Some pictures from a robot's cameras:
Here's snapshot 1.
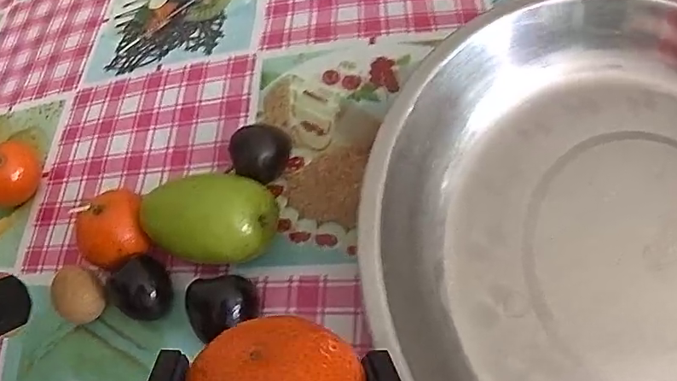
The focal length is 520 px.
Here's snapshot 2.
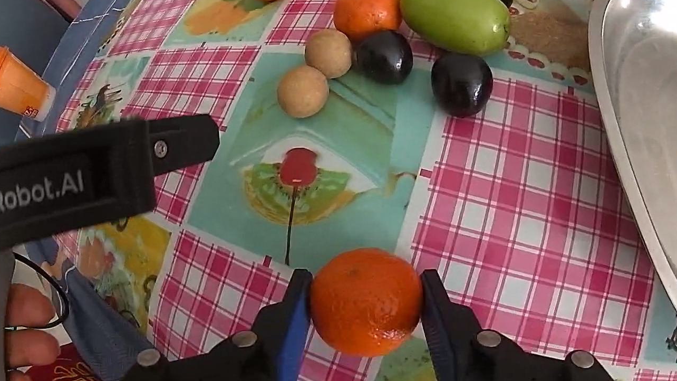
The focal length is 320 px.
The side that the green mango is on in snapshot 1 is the left.
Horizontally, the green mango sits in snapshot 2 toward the right.
